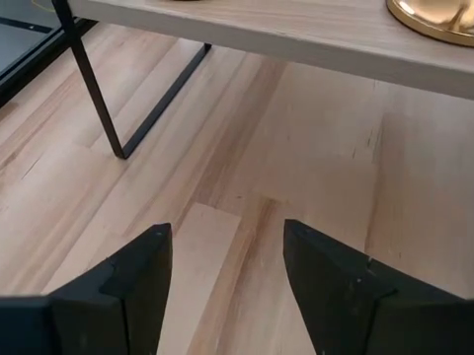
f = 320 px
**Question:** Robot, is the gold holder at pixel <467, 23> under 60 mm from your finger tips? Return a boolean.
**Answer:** False

